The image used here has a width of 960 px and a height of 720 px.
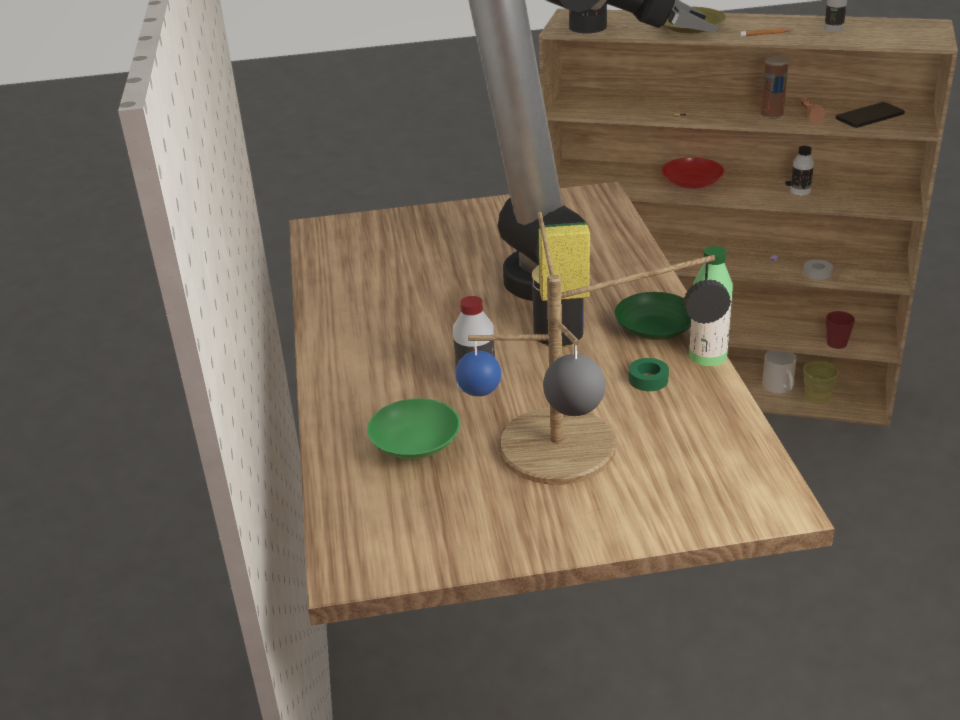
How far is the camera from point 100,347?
351.1 centimetres

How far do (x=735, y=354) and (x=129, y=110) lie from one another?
2508 millimetres

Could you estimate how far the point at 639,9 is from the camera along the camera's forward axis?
173.6 centimetres

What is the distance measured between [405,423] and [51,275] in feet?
9.036

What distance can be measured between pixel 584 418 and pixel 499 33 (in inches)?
20.92

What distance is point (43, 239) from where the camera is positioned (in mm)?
4143

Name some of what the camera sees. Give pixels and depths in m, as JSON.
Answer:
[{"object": "bowl", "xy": [413, 428], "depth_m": 1.537}]

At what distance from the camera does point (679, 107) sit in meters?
2.771

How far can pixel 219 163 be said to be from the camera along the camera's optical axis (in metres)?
1.504

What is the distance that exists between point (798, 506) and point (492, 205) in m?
0.921

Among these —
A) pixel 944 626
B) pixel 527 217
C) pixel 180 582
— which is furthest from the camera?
pixel 180 582

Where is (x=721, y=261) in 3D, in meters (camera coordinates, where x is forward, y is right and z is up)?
(1.551, 0.325, 0.132)

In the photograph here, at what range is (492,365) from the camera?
139.9 cm

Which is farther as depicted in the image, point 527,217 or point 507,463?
point 527,217

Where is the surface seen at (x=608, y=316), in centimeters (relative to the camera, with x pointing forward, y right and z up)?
(175.4, 19.5, 6.6)

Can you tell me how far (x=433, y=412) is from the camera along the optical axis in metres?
1.544

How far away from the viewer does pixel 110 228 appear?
4.189m

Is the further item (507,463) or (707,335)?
(707,335)
